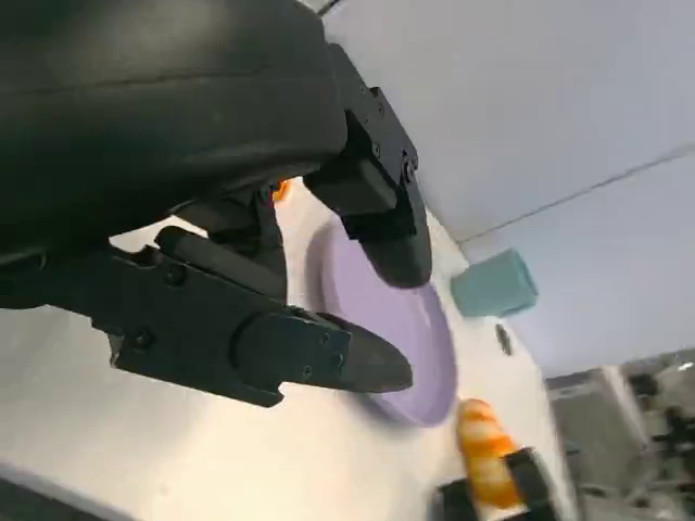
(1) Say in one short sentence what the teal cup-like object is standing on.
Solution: The teal cup-like object is on the white table.
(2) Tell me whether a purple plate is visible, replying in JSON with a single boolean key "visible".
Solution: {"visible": true}
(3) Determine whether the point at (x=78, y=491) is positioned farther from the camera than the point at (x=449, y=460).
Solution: No
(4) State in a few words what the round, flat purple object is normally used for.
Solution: serving food
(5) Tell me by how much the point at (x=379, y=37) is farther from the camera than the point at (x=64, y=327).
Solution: 35.8 cm
